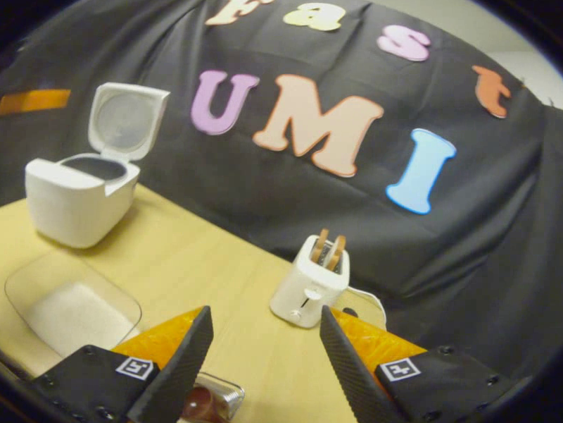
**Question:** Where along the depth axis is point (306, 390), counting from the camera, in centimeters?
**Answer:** Approximately 29.0 cm.

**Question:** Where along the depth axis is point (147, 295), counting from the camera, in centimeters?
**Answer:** Approximately 36.3 cm.

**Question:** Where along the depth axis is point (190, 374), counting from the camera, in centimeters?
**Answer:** Approximately 7.7 cm.

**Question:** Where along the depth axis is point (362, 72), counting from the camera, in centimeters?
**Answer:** Approximately 58.4 cm.

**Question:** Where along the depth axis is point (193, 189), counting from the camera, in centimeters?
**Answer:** Approximately 85.9 cm.

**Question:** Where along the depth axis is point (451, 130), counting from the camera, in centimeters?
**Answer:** Approximately 54.7 cm.

